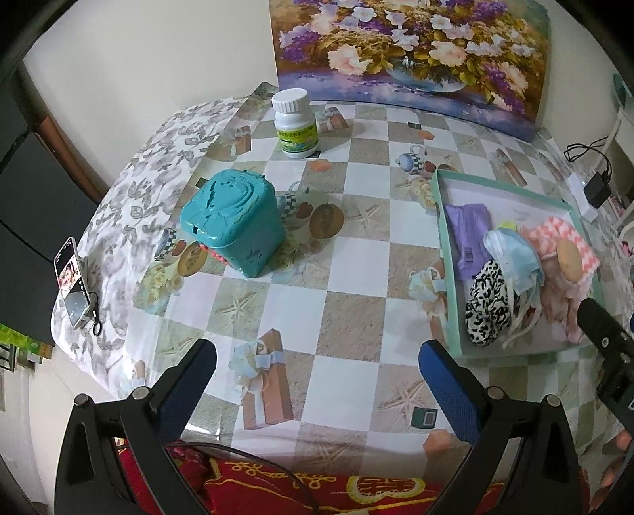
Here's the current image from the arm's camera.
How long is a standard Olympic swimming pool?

A standard Olympic swimming pool is 50 metres long.

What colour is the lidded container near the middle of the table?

Teal

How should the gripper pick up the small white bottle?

Grip it gently around its sides and lift it straight up so it stays upright.

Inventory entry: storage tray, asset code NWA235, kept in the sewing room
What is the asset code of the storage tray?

NWA235

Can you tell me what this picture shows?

A table with a patterned cloth holds a teal container, a white bottle, a phone and a tray of fabric items, with a flower painting behind and black gripper parts in front.

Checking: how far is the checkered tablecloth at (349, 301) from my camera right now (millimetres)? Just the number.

245

